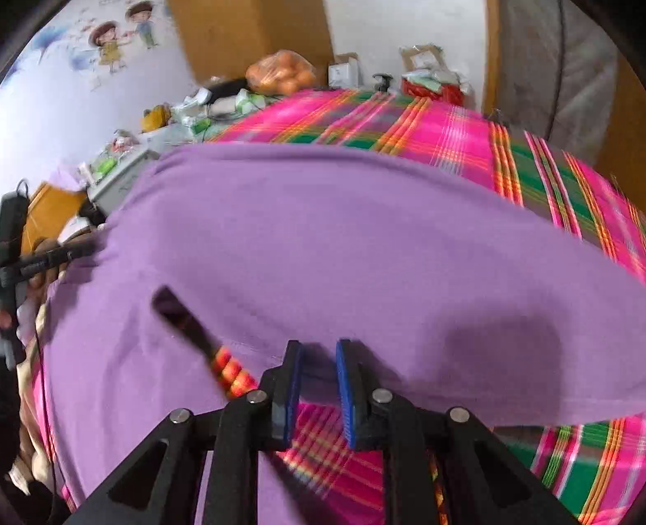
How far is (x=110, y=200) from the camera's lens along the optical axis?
910 millimetres

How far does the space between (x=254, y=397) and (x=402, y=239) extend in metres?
0.12

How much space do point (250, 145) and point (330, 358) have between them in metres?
0.25

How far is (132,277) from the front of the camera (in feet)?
0.57

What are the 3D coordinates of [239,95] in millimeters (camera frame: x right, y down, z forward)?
(-330, -686, 823)

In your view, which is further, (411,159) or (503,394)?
(411,159)

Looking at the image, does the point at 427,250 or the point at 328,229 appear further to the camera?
the point at 328,229

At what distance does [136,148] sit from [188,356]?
5.022ft

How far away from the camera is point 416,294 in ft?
0.43

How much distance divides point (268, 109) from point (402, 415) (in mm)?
502

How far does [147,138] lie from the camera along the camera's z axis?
1138 millimetres

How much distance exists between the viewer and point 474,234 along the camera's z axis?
0.492 ft

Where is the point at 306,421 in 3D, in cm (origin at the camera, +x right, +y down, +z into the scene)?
(-0.8, 7.4, 10.2)

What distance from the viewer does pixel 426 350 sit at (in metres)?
0.11

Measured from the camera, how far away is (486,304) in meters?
0.12

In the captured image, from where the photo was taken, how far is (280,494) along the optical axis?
78 mm

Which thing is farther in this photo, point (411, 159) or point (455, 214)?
point (411, 159)

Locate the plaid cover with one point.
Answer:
(529, 166)
